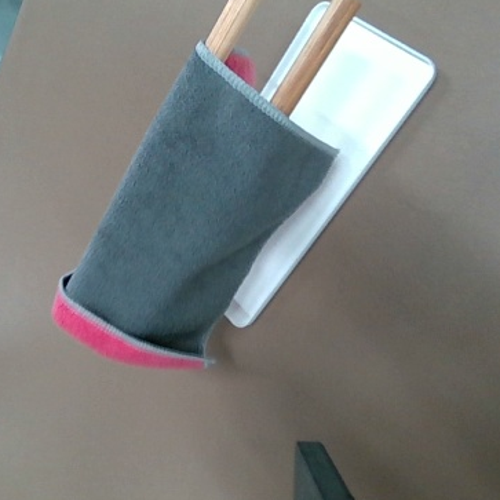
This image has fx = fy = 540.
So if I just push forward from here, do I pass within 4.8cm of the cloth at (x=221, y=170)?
no
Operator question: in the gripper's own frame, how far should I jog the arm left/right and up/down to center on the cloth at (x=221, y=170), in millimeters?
To line the gripper up with the cloth at (x=221, y=170) in its own frame, it should move 39mm to the right and 95mm up.
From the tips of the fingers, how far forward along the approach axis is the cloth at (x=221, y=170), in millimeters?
The fingertips would draw even with the cloth at (x=221, y=170) after a forward move of 166mm.
